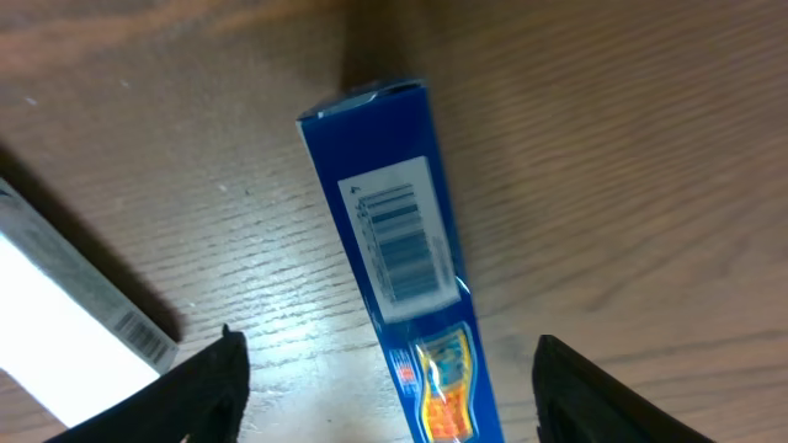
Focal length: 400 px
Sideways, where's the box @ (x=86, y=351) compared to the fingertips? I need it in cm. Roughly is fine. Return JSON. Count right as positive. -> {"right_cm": -13}
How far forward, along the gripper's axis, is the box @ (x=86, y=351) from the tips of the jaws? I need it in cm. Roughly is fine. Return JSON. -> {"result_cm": 6}
